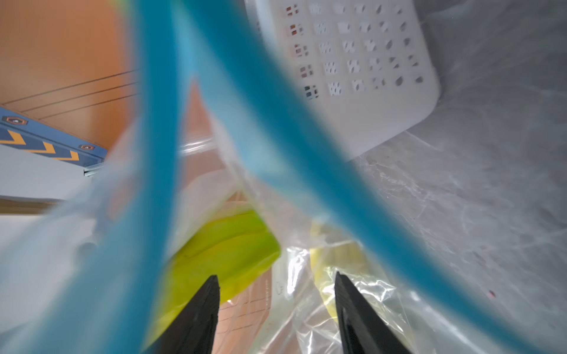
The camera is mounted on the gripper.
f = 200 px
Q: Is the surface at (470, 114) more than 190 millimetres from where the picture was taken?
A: No
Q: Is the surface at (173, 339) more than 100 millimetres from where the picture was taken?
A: No
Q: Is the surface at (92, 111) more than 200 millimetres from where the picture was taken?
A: Yes
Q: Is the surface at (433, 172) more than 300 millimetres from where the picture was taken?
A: No
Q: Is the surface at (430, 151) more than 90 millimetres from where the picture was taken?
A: Yes
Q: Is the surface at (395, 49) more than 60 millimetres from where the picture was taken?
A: Yes
